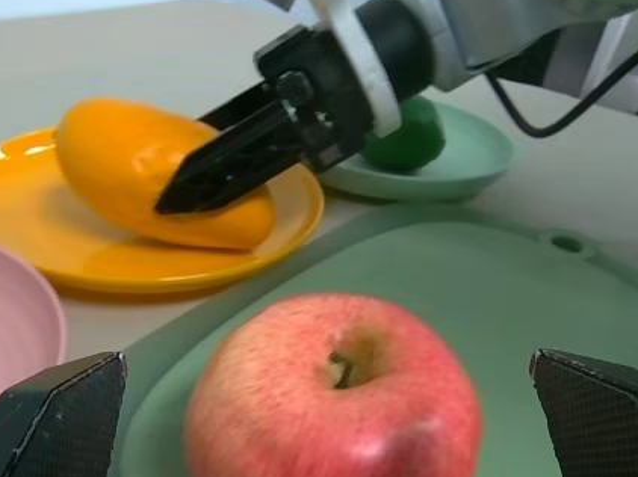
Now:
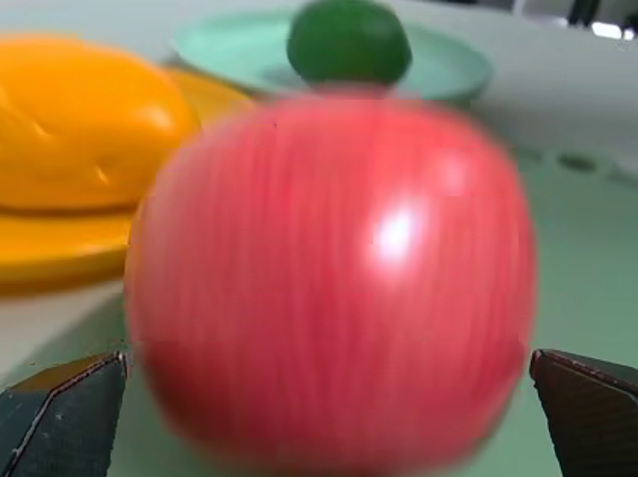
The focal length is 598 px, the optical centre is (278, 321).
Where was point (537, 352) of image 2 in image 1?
on the gripper
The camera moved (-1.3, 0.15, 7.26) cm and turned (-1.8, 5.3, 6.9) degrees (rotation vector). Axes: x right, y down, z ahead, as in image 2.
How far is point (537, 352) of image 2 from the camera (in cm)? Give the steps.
Match in image 1: it moves with the camera, so can't triangulate
Depth by eye ≈ 9.7 cm
